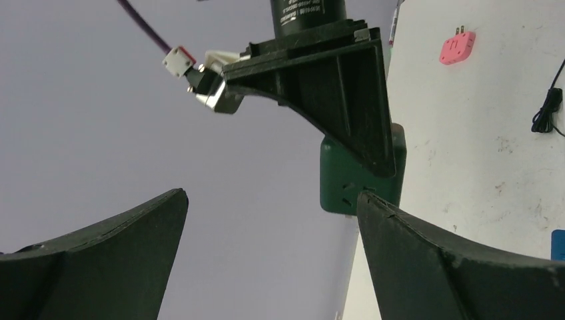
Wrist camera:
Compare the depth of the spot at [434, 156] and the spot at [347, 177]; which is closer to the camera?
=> The spot at [347, 177].
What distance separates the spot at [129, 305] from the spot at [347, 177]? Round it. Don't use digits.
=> Fifteen centimetres.
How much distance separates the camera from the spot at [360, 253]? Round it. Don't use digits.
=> Seventy-one centimetres.
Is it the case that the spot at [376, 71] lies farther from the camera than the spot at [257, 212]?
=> Nope.
